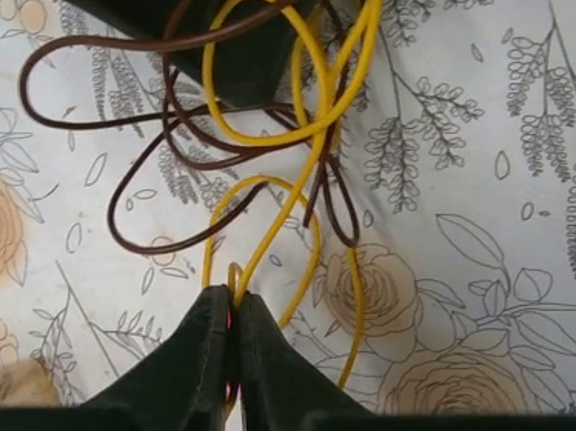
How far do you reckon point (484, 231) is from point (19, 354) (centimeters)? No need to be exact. 16 centimeters
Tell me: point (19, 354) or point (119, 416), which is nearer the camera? point (119, 416)
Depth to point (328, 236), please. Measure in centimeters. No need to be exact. 17 centimeters
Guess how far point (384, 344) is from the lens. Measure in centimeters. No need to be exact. 17 centimeters
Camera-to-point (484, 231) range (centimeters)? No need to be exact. 16 centimeters
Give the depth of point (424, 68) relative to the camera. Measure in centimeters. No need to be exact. 16 centimeters
